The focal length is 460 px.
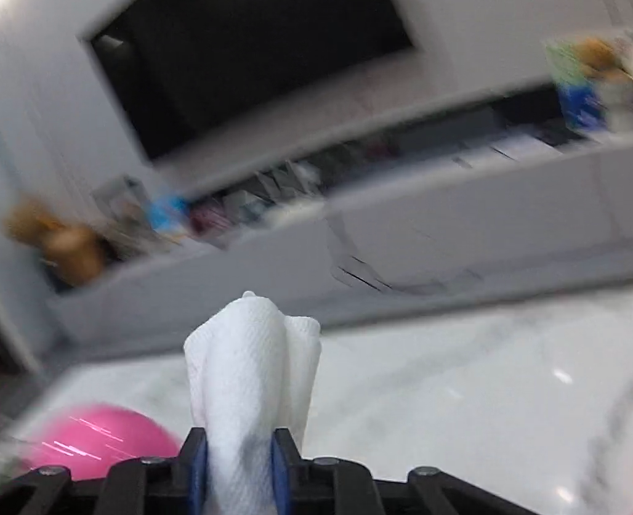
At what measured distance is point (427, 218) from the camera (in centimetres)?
139.1

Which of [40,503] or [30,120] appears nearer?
[40,503]

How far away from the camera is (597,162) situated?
1.121 m

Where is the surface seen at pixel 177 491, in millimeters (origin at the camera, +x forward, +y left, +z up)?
(82, 27, -47)

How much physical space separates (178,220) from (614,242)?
165.3 centimetres

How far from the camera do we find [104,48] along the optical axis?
5.534 feet

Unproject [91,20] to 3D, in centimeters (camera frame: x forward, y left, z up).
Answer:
(172.4, 94.9, 112.6)

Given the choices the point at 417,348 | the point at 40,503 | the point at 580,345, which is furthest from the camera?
the point at 417,348

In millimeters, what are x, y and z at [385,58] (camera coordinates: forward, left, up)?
(1395, -239, 648)

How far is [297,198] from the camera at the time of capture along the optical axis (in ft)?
5.695

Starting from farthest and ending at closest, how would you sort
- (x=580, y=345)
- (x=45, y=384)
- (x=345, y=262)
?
1. (x=45, y=384)
2. (x=345, y=262)
3. (x=580, y=345)

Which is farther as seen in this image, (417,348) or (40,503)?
(417,348)

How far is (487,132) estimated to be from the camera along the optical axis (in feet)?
4.879

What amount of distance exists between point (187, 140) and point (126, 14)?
61.4cm

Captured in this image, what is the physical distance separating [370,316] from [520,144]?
0.750 metres

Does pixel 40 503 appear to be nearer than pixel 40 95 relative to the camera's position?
Yes

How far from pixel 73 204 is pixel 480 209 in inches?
79.61

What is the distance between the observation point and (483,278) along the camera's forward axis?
1384 millimetres

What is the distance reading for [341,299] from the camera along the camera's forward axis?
161.1 cm

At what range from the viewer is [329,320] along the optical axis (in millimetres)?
1514

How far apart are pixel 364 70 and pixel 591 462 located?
1.492m

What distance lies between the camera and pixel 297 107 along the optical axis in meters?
1.648

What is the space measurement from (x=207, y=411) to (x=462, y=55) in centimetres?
153.2
